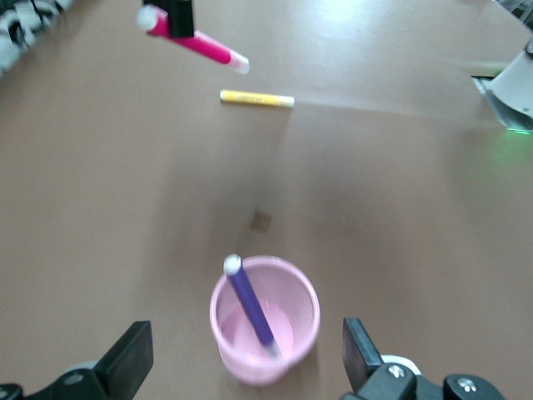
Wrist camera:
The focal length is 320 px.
- How much approach distance remains between the fingertips and the purple pen near [249, 304]?
(a) 206 millimeters (b) 51 millimeters (c) 103 millimeters
- (c)
